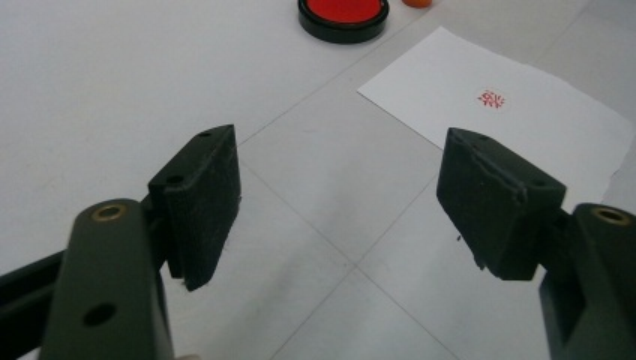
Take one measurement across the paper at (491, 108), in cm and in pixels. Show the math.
Actual size ≈ 14.8 cm
Edge pixels: (395, 61), (615, 170)
Size in pixels = √((615 - 395)² + (170 - 61)²) = 246 px
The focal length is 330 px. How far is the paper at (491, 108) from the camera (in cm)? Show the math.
Depth = focal length · actual size / size in pixels = 330 · 14.8 / 246 = 19.9 cm
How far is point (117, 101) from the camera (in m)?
0.198
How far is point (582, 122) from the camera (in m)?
0.207
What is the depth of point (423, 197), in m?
0.174
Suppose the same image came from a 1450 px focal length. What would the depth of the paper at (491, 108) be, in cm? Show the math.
Depth = focal length · actual size / size in pixels = 1450 · 14.8 / 246 = 87.2 cm
